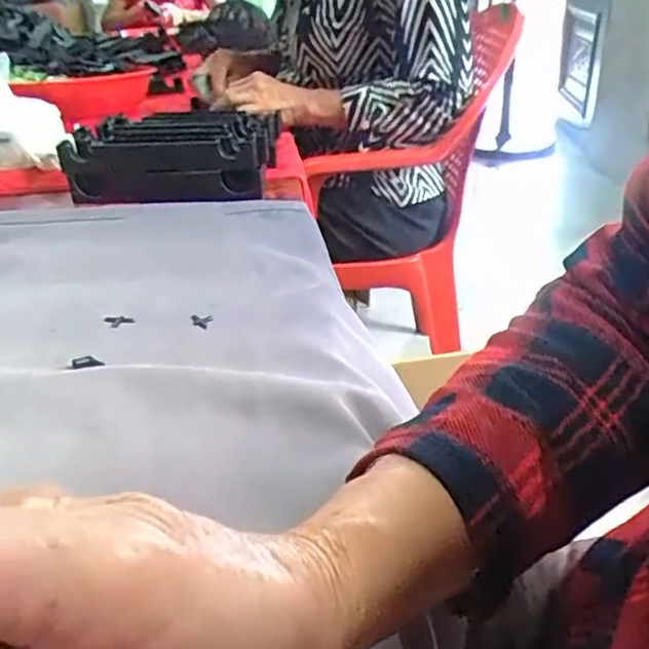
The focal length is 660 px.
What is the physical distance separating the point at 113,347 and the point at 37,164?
0.424m

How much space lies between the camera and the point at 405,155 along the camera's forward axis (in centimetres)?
92.1

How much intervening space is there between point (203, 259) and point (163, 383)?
0.164 m

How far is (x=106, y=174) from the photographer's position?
2.154 ft

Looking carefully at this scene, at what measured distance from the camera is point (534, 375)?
0.250 metres

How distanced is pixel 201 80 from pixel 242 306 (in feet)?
2.182

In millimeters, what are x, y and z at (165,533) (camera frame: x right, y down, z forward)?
(-33, 44, 137)

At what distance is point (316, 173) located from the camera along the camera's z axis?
0.900 metres

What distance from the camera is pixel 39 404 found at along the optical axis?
36.1 cm

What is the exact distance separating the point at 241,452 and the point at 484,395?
0.463 feet

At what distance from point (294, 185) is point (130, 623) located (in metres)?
0.621

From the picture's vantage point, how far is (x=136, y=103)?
1.057m

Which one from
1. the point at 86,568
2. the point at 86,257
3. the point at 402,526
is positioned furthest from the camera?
the point at 86,257

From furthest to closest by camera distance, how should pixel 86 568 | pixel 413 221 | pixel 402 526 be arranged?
pixel 413 221, pixel 402 526, pixel 86 568

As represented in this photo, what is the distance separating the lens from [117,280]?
1.651 feet

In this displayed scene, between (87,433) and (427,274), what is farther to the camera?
(427,274)

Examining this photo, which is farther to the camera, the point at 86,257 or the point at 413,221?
the point at 413,221

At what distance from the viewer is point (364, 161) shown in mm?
916

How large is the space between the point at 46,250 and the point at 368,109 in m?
0.522

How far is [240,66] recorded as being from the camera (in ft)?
3.367

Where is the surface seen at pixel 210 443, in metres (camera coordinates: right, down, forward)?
(-0.059, 0.061, 0.336)

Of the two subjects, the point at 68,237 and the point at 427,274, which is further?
the point at 427,274

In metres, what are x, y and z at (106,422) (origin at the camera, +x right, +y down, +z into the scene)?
(-0.116, 0.052, 0.349)
